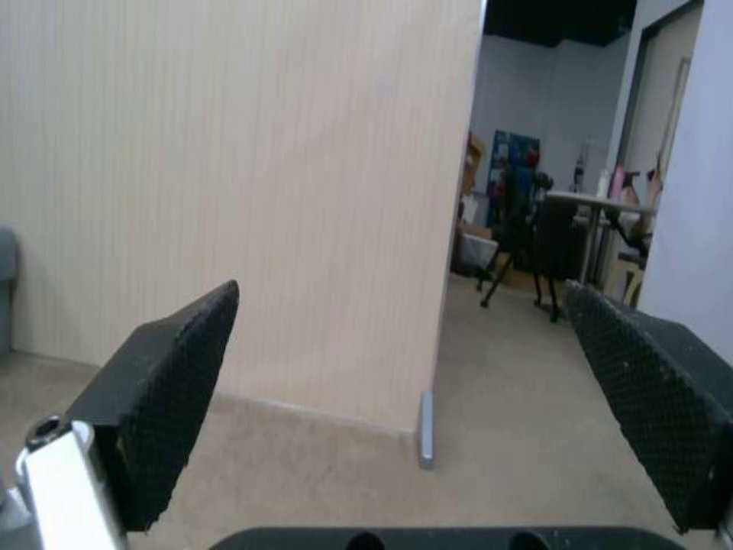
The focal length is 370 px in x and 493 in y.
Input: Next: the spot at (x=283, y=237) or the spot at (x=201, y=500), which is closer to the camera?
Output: spot at (x=201, y=500)
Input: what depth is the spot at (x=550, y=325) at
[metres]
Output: 2.52
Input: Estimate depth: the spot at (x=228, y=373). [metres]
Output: 1.05
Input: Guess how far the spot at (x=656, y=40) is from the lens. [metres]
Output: 3.98
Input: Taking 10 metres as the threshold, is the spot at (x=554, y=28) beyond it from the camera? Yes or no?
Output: No.
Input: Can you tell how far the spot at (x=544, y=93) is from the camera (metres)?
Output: 5.24
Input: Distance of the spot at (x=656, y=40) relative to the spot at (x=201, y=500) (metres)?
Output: 5.26
